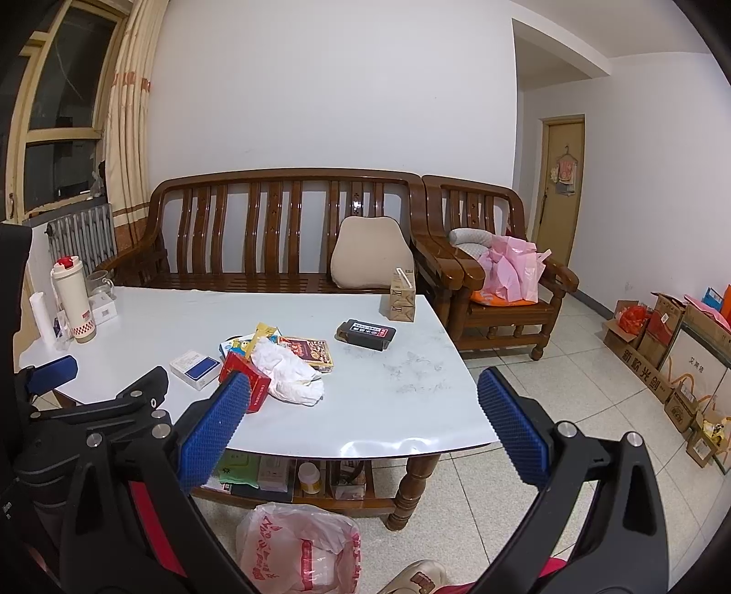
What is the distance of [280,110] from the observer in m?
1.327

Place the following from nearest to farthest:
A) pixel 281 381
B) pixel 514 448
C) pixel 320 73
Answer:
pixel 514 448
pixel 281 381
pixel 320 73

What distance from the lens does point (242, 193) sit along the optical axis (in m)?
1.473

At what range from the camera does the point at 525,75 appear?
229.6 centimetres

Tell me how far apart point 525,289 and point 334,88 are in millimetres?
1501

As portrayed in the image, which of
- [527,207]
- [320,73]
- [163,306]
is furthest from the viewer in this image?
[527,207]

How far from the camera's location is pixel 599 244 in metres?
1.958

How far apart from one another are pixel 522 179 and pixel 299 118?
310.6cm

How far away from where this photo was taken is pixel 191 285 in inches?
53.47

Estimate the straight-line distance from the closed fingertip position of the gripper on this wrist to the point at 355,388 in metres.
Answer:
0.310

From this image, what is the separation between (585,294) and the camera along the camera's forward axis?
85.35 inches

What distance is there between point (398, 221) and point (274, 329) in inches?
51.50

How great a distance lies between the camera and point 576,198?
7.373ft

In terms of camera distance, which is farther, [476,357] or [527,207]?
[527,207]

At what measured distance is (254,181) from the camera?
1.433 m

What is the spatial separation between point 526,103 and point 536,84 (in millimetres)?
408

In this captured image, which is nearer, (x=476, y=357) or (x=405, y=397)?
(x=405, y=397)

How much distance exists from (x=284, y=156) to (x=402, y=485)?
1.620m

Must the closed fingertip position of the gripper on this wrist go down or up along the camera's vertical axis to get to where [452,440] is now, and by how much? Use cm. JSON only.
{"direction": "down", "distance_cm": 16.2}

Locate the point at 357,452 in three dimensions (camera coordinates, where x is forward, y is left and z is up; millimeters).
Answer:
(313, 10, -201)

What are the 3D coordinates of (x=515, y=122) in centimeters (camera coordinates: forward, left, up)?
(145.0, -101.7, 115.9)

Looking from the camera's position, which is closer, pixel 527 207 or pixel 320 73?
pixel 320 73

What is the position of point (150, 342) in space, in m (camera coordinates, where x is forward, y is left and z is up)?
(0.462, 0.456, -0.104)

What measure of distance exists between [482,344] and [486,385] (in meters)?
1.300

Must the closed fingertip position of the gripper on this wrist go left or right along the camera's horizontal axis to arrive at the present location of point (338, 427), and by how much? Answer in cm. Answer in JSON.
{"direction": "left", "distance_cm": 3.8}

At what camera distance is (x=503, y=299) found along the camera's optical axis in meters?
1.145

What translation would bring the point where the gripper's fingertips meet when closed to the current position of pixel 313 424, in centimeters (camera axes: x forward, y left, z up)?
(21.7, 7.2, -14.2)
